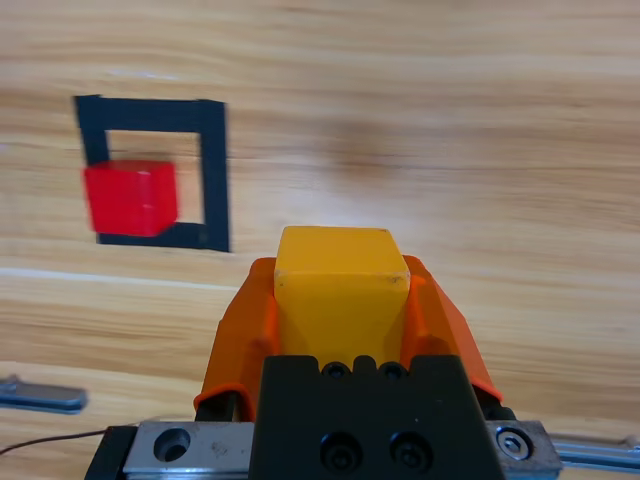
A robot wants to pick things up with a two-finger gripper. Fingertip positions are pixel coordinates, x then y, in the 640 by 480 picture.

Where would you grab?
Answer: [[80, 181], [205, 199]]

